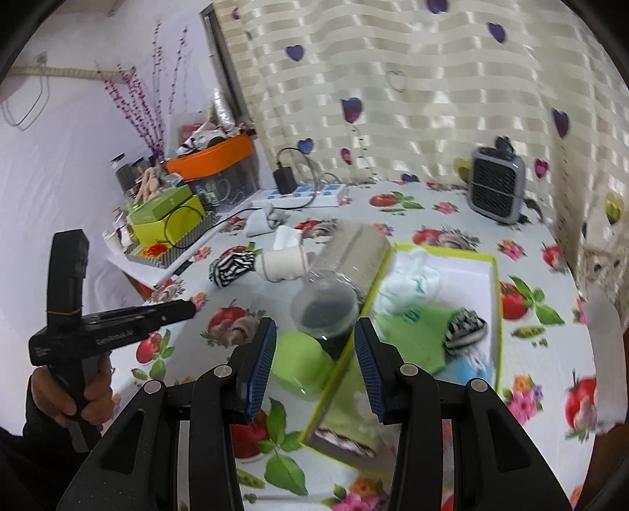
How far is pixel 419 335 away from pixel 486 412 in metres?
0.178

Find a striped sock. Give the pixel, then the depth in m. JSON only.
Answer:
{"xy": [466, 331], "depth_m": 0.188}

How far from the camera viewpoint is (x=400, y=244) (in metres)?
0.325

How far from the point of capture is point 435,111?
0.402 m

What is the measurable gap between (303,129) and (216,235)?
1.181 feet

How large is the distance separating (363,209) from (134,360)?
539 mm

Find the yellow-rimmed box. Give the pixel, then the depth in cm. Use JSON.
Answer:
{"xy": [495, 282], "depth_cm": 23.8}

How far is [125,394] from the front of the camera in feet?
0.829

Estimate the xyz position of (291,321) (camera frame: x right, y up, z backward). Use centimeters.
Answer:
(-2.8, -7.6, -31.1)

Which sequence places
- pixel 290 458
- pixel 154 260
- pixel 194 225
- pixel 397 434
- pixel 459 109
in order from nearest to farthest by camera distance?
1. pixel 397 434
2. pixel 290 458
3. pixel 459 109
4. pixel 154 260
5. pixel 194 225

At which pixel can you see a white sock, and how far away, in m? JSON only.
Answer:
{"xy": [412, 282], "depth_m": 0.252}

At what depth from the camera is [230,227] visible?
60.2cm

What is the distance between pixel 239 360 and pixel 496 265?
0.307 meters

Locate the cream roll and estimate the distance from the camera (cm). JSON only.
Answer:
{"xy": [283, 266], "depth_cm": 35.1}

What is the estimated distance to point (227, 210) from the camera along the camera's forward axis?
2.363 feet

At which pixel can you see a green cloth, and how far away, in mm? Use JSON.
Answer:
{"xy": [412, 338], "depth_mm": 219}

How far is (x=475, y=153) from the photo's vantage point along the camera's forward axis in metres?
0.334

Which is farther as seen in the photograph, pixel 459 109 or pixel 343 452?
pixel 459 109

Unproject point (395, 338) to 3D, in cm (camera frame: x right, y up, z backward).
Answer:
(8.3, -7.5, -22.6)

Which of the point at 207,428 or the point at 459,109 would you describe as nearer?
the point at 207,428

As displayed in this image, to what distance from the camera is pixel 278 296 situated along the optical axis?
13.94 inches

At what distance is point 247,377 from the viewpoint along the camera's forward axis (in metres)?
0.076
